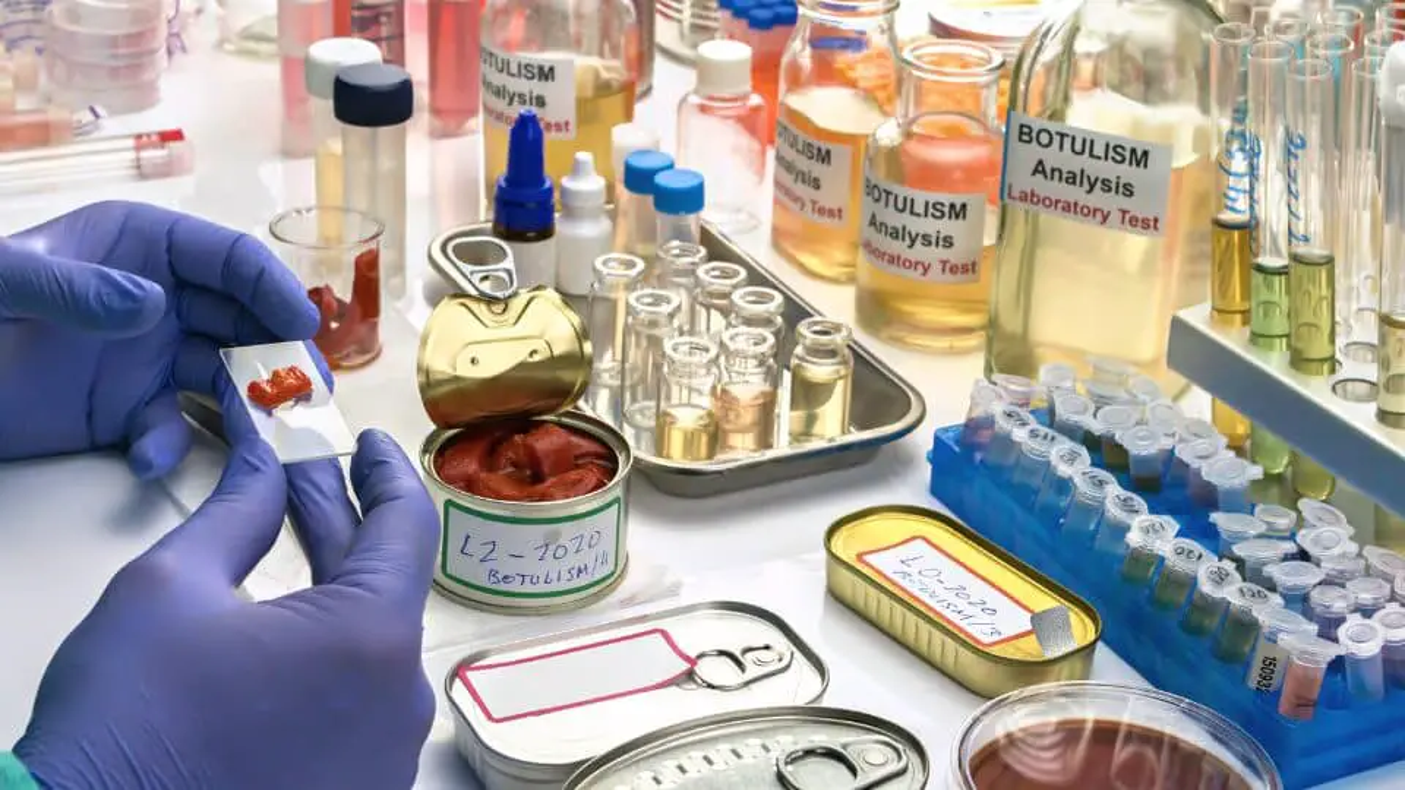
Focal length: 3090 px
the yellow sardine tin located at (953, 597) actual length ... 10 centimeters
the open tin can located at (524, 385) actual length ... 12 centimeters
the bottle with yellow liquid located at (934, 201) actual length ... 12 centimeters
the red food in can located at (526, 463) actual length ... 6 centimeters
